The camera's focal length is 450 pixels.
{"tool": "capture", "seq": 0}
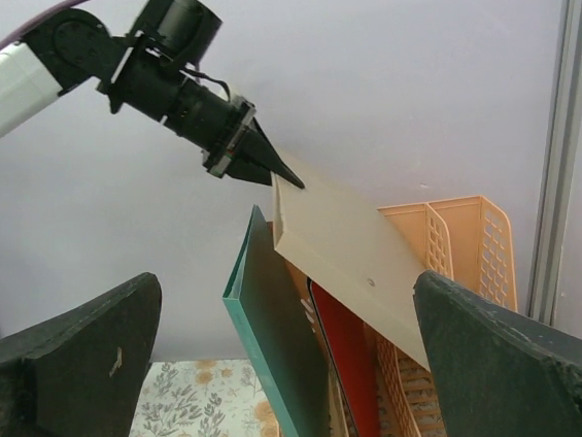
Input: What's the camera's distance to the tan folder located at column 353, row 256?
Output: 40.5 centimetres
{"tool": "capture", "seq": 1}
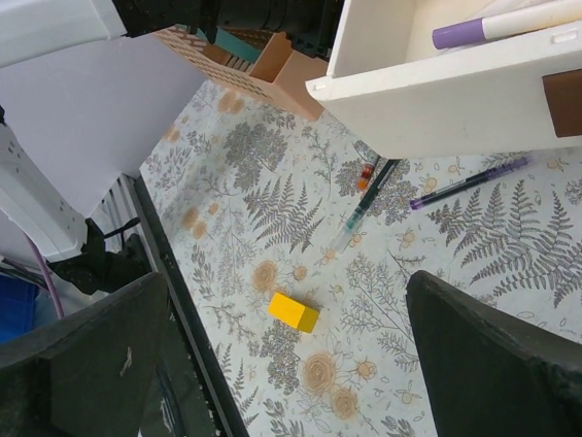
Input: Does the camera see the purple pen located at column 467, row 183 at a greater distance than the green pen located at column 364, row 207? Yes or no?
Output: no
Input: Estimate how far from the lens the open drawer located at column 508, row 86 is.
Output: 19.2 centimetres
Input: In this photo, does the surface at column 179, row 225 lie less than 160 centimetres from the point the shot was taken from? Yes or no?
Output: yes
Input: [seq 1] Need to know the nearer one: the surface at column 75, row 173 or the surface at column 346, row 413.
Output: the surface at column 346, row 413
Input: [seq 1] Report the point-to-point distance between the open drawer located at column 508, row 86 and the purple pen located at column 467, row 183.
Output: 23.6 centimetres
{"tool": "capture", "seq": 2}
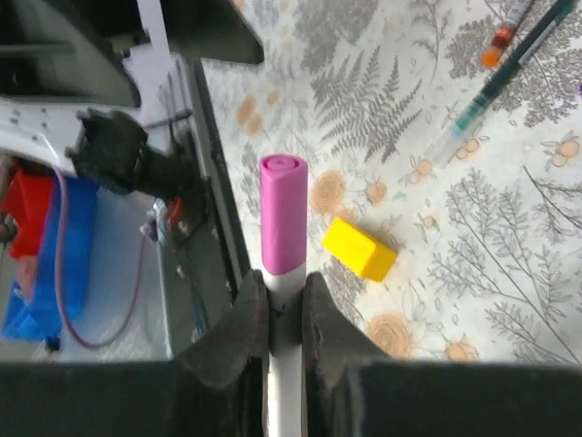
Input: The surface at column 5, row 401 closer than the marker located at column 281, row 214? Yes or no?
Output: yes
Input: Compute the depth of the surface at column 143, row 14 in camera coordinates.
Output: 26.4 centimetres
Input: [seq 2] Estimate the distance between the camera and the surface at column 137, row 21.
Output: 26.5 centimetres
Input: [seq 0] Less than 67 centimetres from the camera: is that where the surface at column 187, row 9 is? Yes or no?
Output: yes
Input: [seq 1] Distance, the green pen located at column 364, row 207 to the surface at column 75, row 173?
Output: 66.9 centimetres
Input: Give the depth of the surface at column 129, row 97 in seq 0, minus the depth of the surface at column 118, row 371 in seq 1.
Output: 32.1 centimetres
